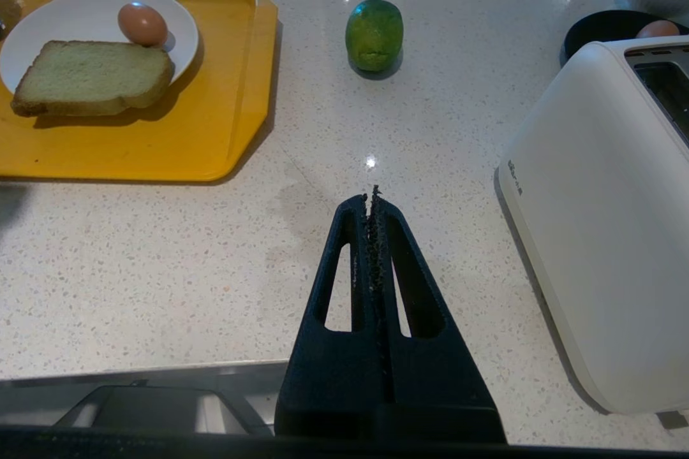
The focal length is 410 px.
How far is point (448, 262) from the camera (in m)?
0.369
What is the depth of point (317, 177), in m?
0.406
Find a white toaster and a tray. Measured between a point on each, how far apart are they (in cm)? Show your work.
White toaster: pixel (619, 224), depth: about 25.2 cm
Tray: pixel (109, 153), depth: about 40.8 cm
Difference across the image: about 40.5 cm
Depth difference = 40.8 - 25.2 = 15.6 cm
Distance = sqrt(difference across the image^2 + depth difference^2) = sqrt(40.5^2 + 15.6^2) = 43.4 cm
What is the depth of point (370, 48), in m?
0.436
